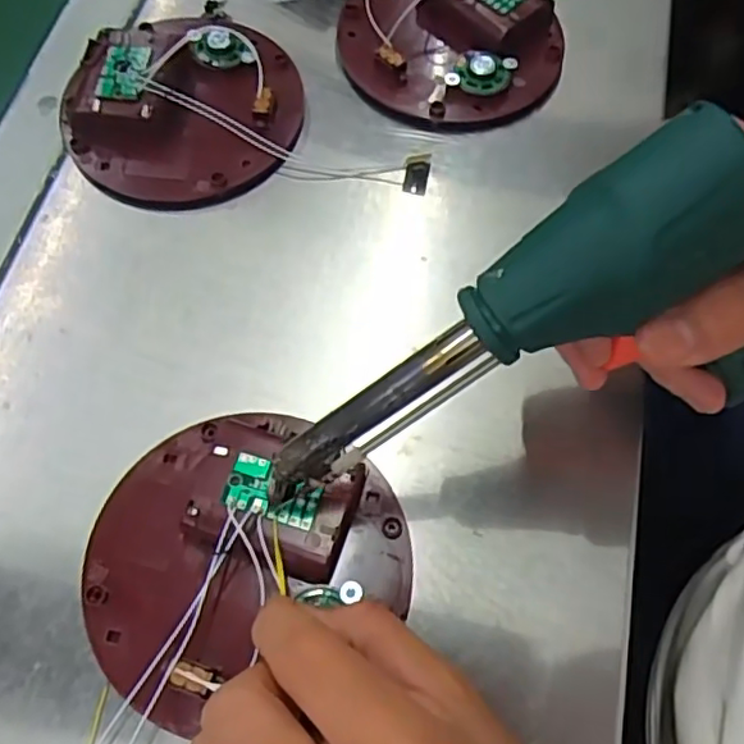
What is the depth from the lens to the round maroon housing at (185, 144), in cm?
36.4
